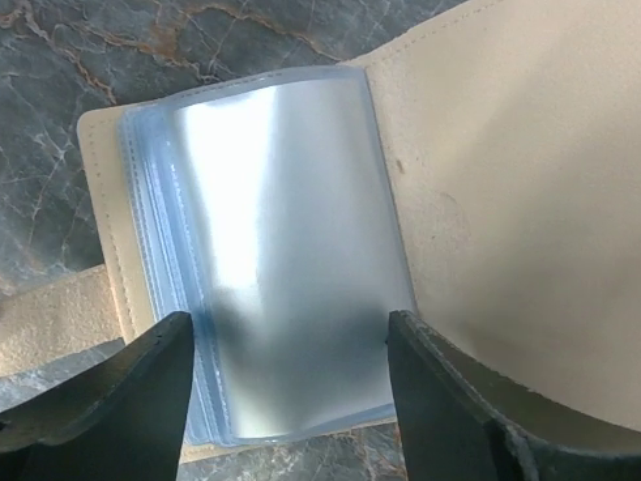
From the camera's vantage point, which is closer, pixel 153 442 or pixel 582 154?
pixel 153 442

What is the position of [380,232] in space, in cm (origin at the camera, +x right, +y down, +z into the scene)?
(1.6, -0.2, 15.6)

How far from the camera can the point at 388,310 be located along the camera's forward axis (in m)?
0.15

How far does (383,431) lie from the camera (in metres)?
0.17

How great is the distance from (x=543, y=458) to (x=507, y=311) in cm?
10.5

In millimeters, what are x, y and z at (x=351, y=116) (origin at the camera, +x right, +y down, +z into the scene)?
(8, -33, 155)

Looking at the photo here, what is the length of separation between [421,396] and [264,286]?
0.172 feet

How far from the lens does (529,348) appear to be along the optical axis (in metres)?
0.16

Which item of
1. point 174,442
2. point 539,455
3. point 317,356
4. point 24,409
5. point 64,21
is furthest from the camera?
point 64,21

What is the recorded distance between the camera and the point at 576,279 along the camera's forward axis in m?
0.15

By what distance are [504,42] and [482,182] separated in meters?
0.04

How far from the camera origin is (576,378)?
0.514 feet

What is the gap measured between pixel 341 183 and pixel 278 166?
0.02 meters

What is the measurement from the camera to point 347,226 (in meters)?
0.15

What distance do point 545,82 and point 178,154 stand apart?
0.326 ft

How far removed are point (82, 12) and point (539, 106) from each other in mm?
136

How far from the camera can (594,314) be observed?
15.5 cm

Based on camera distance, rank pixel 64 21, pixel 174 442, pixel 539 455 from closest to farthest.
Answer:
pixel 539 455 < pixel 174 442 < pixel 64 21

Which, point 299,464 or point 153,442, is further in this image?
point 299,464

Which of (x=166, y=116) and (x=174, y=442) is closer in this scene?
(x=174, y=442)

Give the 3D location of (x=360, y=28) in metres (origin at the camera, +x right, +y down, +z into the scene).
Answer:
(0.011, -0.061, 0.164)

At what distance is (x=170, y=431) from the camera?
0.373 feet

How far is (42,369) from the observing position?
172 millimetres
